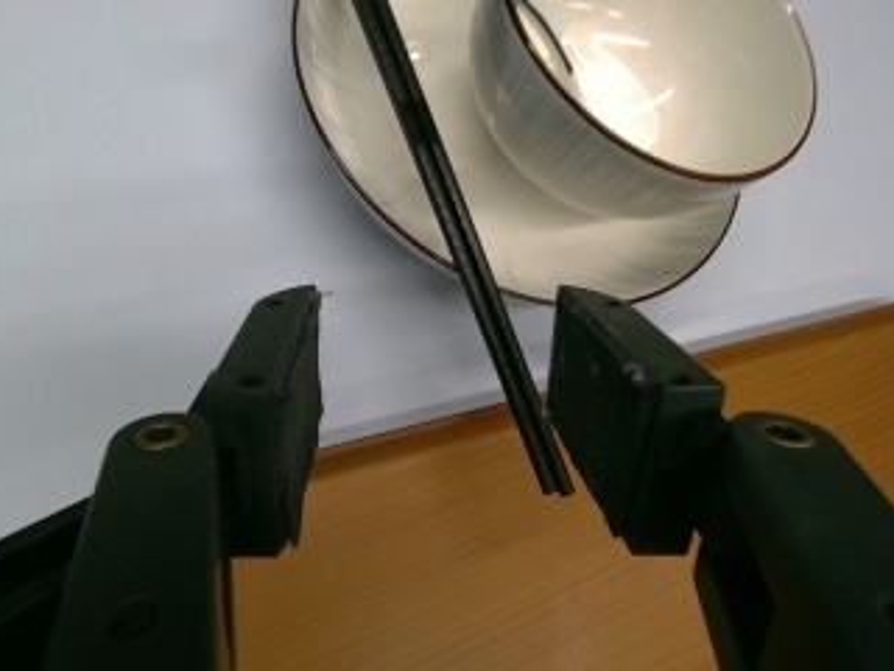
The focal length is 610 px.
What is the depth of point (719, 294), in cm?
25.3
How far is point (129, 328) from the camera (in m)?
0.18
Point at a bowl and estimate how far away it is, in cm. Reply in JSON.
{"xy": [646, 99], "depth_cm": 23.5}
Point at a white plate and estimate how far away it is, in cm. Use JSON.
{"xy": [551, 244], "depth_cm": 22.8}
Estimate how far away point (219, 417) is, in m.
0.08
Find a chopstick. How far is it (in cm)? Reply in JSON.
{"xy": [521, 390], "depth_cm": 16.7}
